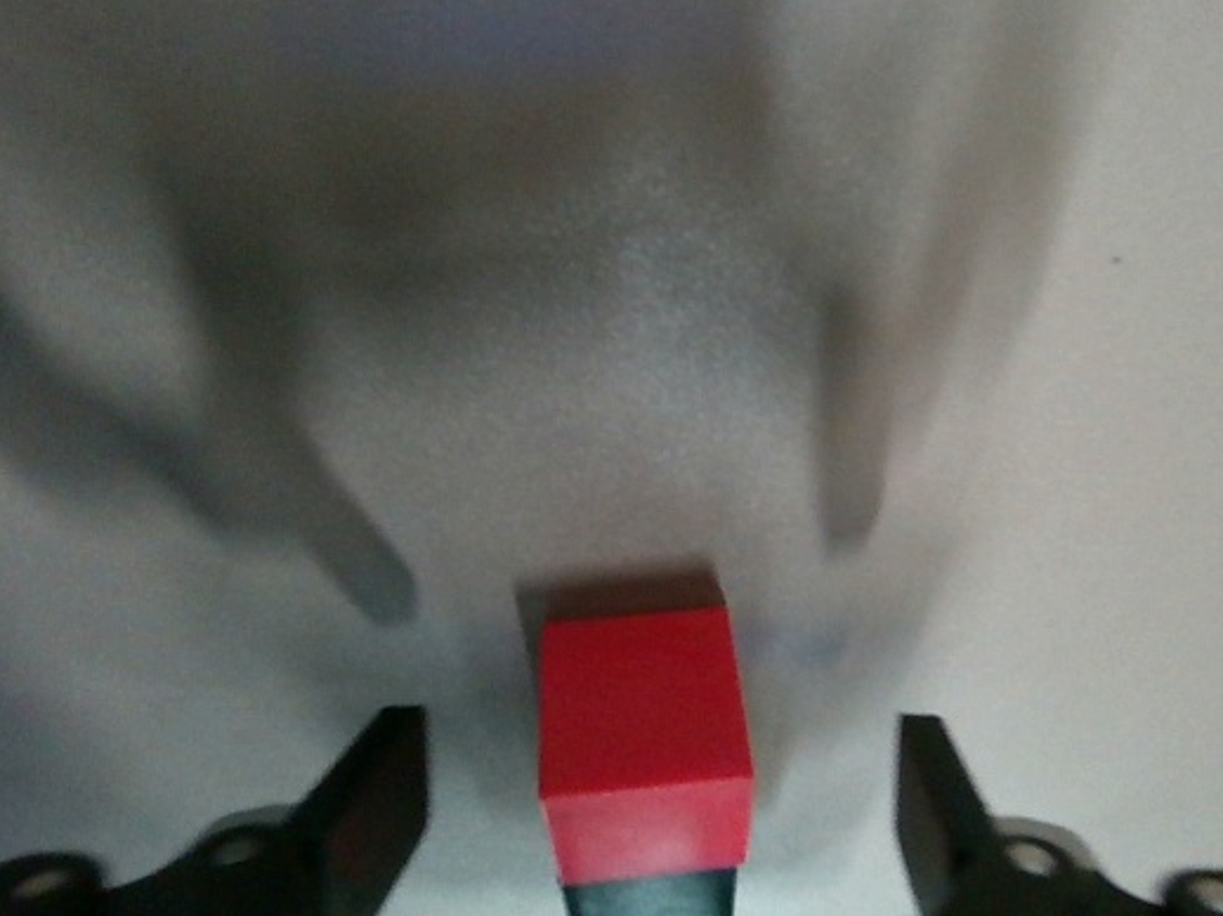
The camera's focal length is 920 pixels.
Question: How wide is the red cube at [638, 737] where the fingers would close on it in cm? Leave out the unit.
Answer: 3.2

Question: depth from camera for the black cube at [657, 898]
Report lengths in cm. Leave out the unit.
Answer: 16.1

